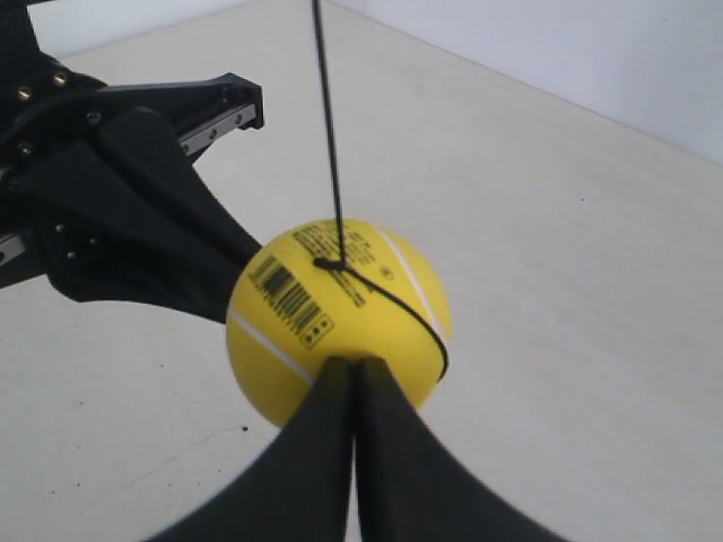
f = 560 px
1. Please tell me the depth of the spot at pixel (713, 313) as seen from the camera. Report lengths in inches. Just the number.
16.2
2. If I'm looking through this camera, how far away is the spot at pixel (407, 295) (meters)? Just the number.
0.123
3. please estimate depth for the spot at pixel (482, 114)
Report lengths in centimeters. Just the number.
65.3
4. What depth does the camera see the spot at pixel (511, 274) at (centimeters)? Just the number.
45.1
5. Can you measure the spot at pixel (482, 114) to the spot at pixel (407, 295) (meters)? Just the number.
0.571
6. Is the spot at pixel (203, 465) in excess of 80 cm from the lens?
no
